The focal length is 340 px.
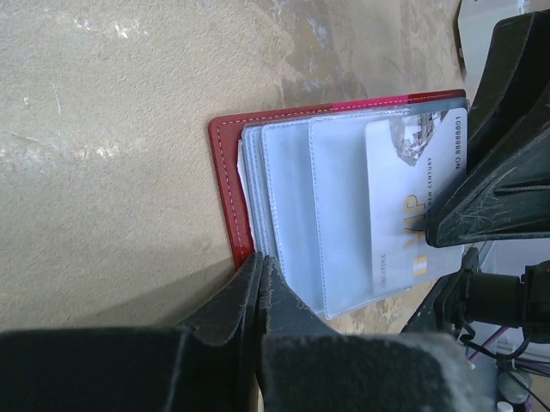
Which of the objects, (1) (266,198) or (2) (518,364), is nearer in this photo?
(1) (266,198)

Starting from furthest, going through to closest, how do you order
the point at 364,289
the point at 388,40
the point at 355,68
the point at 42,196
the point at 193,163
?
the point at 388,40
the point at 355,68
the point at 364,289
the point at 193,163
the point at 42,196

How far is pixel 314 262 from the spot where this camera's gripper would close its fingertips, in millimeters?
24

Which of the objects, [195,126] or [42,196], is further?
[195,126]

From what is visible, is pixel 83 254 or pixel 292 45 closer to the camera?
pixel 83 254

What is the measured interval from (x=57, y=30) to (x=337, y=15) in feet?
0.562

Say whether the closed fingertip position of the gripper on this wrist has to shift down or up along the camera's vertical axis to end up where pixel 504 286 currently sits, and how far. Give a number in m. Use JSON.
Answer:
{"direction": "down", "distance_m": 0.067}

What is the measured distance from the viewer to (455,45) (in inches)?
17.64

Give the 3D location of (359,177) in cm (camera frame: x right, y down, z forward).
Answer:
(3.5, -1.4, 14.6)

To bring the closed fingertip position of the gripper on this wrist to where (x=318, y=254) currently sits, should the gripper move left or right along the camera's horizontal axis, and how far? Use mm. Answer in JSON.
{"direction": "right", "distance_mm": 25}

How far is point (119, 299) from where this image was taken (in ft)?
0.354

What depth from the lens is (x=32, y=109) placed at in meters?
0.090

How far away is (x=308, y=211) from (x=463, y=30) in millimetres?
439

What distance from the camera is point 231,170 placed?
13.9 centimetres

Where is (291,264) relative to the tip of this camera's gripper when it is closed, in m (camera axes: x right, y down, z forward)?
(0.013, 0.001, 0.004)

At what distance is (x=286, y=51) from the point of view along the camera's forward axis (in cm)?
17.4

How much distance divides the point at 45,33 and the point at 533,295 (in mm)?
463

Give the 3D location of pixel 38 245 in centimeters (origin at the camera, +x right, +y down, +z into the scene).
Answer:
(-6.7, 1.0, 9.1)

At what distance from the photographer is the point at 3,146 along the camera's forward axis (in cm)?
8.5

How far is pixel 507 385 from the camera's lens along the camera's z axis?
650 mm

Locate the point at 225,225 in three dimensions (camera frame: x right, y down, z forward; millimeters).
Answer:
(-23, 7, 142)

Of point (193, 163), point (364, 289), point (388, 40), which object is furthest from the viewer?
point (388, 40)

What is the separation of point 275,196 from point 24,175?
0.086 meters

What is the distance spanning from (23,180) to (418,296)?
1.109ft

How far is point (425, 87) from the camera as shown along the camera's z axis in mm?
351

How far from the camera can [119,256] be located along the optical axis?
0.354 ft

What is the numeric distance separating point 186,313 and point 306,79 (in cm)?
13.7
